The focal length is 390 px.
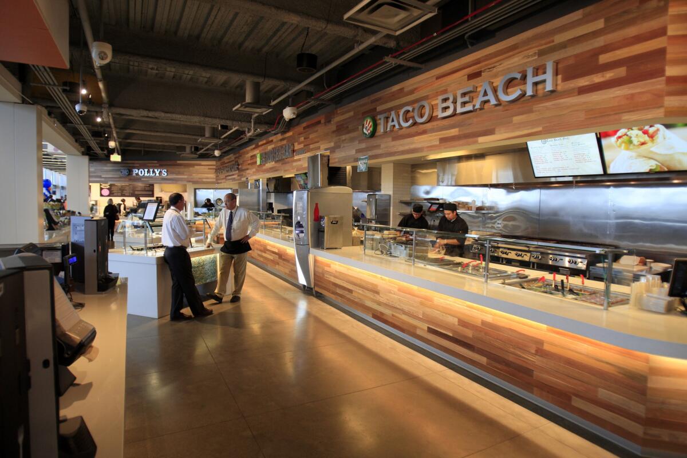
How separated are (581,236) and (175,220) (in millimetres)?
5637

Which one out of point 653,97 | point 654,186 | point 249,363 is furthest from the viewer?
point 654,186

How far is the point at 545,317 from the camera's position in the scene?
2781mm

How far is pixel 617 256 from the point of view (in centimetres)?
282

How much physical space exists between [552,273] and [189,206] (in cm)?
1585

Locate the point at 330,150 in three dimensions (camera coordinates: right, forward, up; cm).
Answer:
(-26, 796, 159)

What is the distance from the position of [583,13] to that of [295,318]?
15.7 feet

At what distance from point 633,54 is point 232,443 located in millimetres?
4390

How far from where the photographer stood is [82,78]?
6738 millimetres

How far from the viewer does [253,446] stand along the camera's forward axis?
2695 millimetres

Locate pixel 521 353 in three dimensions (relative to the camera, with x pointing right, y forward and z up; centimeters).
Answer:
(149, 327, -104)

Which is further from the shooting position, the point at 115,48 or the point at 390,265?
the point at 115,48

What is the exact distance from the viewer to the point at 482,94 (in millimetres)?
4520

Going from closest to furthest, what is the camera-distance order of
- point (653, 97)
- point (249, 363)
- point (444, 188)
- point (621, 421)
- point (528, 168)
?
point (621, 421), point (653, 97), point (249, 363), point (528, 168), point (444, 188)

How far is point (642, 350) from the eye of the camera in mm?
2305

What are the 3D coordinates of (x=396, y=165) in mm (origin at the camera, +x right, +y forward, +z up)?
(925, 6828, 1115)

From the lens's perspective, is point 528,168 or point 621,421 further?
point 528,168

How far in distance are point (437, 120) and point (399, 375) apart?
331 cm

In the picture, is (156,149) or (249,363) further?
(156,149)

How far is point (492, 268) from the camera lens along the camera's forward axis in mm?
3717

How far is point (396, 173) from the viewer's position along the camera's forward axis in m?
6.89

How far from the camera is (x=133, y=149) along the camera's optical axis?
18.4 metres

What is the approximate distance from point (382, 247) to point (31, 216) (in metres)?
6.24
